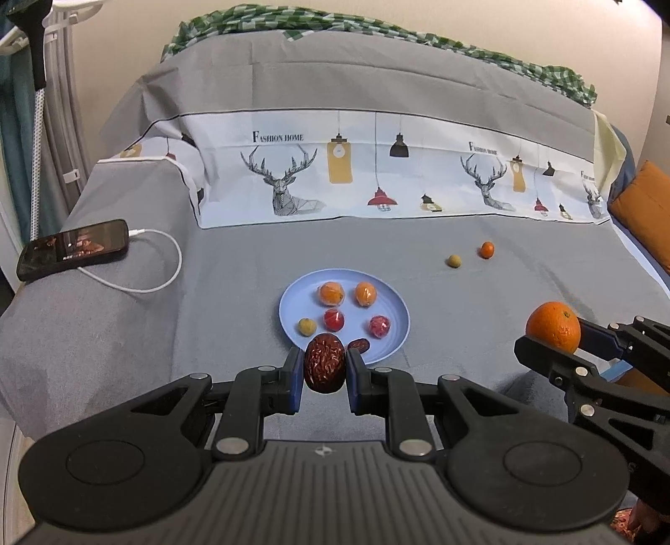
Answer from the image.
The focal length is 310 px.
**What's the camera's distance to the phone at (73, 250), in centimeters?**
28.5

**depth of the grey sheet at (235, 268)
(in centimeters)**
55.1

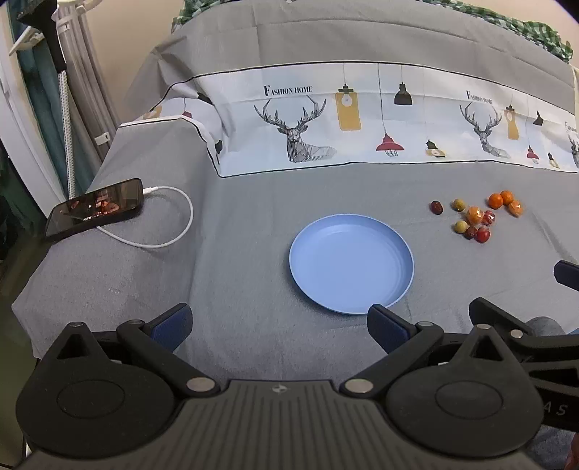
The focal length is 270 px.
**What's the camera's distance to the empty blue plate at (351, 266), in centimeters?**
41.8

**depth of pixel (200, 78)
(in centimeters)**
58.0

